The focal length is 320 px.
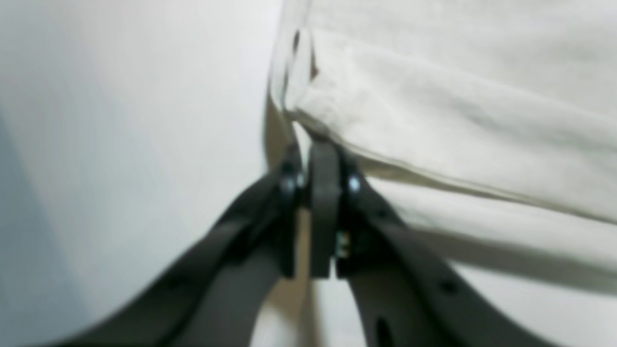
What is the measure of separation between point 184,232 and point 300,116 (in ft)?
0.244

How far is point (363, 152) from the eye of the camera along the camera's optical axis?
14.2cm

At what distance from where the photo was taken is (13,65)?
145 millimetres

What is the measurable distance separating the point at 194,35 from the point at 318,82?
0.198ft

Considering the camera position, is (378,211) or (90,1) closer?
(378,211)

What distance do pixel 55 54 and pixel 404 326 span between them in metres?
0.178

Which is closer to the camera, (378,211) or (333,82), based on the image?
(378,211)

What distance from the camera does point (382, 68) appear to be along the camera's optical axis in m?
0.147

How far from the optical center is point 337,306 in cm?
14.6

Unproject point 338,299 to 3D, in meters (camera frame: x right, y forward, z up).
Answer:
(0.014, 0.146, -0.059)

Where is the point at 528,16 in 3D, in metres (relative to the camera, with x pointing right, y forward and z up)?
(0.105, 0.151, 0.075)

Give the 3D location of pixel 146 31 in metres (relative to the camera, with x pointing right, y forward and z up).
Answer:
(-0.073, 0.146, 0.064)

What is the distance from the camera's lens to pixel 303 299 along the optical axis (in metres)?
0.145

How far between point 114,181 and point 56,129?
0.035 m

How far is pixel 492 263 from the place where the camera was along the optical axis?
145 mm

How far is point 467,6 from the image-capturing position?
5.98 inches

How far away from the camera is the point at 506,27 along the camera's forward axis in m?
0.151

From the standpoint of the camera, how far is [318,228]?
9.7 centimetres

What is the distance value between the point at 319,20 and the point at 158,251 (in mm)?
129

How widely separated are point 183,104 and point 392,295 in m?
0.122

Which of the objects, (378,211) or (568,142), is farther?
(568,142)
